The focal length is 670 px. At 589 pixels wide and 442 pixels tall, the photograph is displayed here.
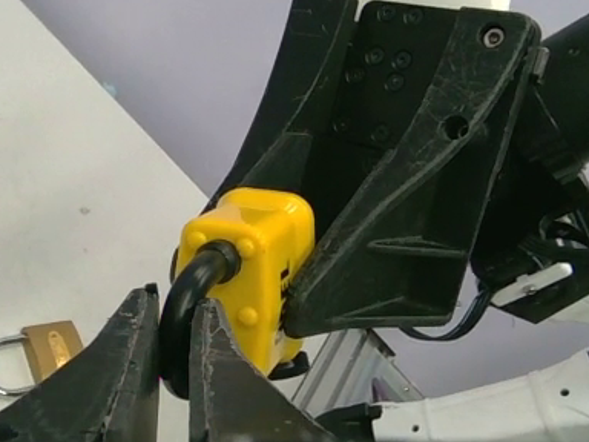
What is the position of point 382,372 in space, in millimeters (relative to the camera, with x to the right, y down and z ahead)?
(115, 203, 912)

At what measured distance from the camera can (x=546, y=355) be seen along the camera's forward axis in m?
0.86

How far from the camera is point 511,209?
332 millimetres

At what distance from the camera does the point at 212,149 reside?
898 millimetres

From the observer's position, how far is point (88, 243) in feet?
2.27

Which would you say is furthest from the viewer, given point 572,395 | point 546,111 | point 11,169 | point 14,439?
point 11,169

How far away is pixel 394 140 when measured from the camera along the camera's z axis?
9.43 inches

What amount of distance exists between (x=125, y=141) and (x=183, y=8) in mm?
184

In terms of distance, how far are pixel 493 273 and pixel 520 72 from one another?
14.2 cm

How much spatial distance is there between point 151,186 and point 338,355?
32.4cm

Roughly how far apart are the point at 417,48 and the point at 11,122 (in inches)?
23.67

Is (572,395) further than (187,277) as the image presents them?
Yes

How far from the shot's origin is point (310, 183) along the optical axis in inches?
9.83

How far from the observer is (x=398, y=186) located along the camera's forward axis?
0.633 feet

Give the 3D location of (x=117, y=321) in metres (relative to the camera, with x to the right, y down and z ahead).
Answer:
(-0.033, 0.019, 0.119)

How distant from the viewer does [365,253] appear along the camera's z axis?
192mm

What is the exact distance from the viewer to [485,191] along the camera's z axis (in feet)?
0.72

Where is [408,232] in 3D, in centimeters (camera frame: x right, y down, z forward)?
(3.5, 0.4, 21.6)

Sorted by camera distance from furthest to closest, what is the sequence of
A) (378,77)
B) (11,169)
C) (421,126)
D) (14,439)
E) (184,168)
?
1. (184,168)
2. (11,169)
3. (378,77)
4. (421,126)
5. (14,439)

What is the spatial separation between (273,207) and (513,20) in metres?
0.10

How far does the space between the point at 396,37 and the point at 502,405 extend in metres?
0.41

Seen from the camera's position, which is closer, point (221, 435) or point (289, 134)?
point (221, 435)
